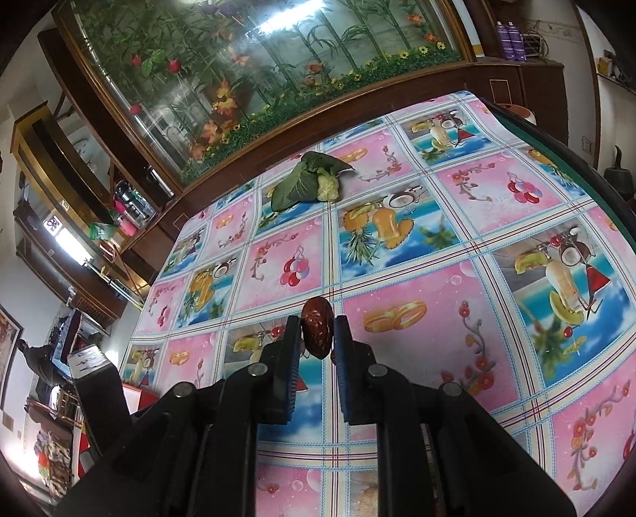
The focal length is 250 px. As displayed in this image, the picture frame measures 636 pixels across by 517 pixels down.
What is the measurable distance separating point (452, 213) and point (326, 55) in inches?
43.87

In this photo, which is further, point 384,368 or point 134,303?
point 134,303

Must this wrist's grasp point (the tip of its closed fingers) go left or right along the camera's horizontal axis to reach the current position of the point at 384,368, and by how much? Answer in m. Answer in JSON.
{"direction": "right", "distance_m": 0.023}

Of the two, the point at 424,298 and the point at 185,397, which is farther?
the point at 424,298

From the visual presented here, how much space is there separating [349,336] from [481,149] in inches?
13.33

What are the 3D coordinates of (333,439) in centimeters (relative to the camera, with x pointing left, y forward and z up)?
(-1.3, 14.5, -13.0)

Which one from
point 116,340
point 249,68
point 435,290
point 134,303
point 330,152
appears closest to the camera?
point 435,290

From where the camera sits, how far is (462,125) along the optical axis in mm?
303

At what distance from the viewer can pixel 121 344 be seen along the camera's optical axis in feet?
7.172

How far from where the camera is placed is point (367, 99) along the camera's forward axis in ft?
2.969

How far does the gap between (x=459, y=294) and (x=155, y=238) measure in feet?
5.418

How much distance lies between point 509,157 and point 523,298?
0.706 ft

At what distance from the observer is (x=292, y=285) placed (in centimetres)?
27.1

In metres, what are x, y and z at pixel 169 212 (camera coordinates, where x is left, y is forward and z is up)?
(0.898, 1.298, 0.308)

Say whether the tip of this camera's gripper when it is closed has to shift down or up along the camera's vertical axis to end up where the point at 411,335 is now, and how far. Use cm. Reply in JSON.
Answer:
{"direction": "down", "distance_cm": 2.0}

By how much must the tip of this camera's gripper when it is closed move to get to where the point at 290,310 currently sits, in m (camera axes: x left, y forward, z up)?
(0.027, 0.120, -0.013)

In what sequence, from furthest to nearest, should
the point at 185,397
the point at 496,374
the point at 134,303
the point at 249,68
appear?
the point at 134,303 → the point at 249,68 → the point at 496,374 → the point at 185,397

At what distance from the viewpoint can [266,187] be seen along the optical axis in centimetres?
45.9

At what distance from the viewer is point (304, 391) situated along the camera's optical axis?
18.3 centimetres

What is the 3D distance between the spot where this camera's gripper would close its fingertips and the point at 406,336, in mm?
84

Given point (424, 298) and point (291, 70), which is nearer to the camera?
point (424, 298)

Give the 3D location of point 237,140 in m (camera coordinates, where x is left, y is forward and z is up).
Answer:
(0.404, 1.127, 0.637)

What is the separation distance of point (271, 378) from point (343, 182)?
1.115 ft

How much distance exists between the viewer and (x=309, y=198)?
359 millimetres

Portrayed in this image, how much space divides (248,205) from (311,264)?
255mm

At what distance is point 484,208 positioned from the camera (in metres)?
0.206

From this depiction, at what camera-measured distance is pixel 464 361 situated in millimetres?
138
